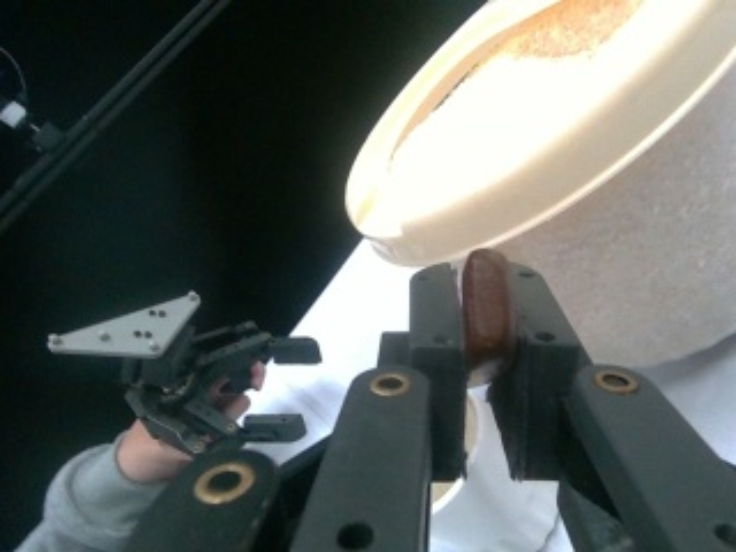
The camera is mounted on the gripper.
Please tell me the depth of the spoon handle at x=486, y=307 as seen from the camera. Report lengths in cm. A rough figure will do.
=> 9 cm
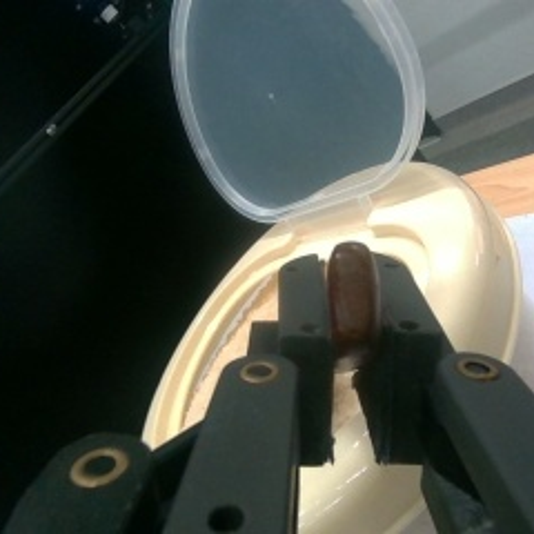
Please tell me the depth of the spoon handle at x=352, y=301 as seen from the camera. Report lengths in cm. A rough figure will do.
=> 9 cm
